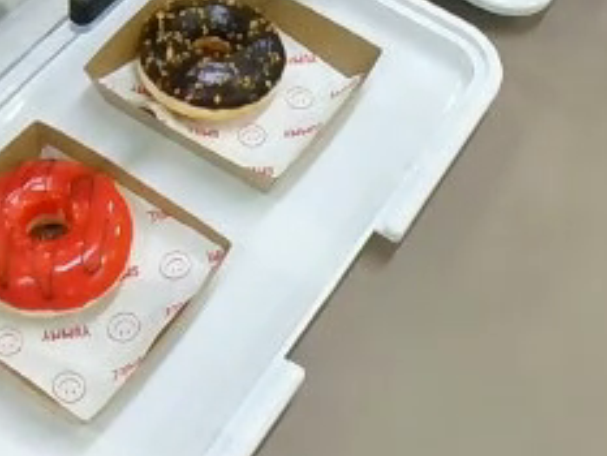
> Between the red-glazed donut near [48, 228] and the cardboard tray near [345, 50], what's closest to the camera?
the red-glazed donut
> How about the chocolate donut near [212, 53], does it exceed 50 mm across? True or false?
true
